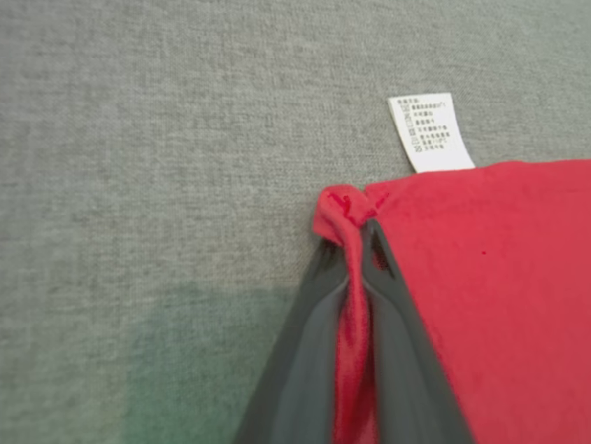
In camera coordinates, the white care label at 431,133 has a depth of 4.6 inches.
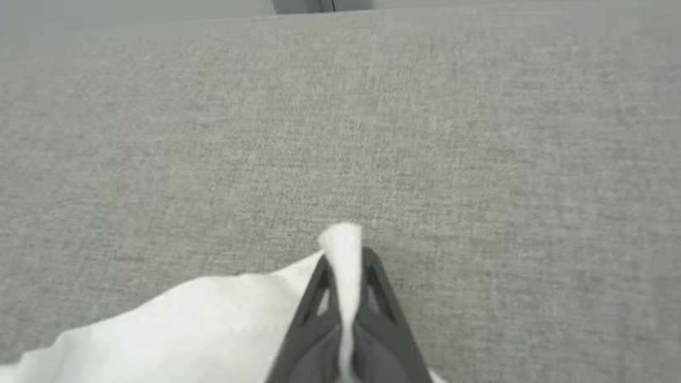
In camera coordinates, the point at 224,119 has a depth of 6.4 inches.
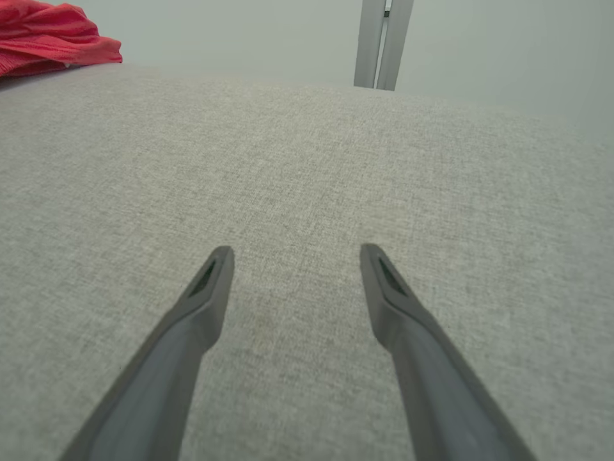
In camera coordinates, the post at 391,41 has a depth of 20.8 inches.
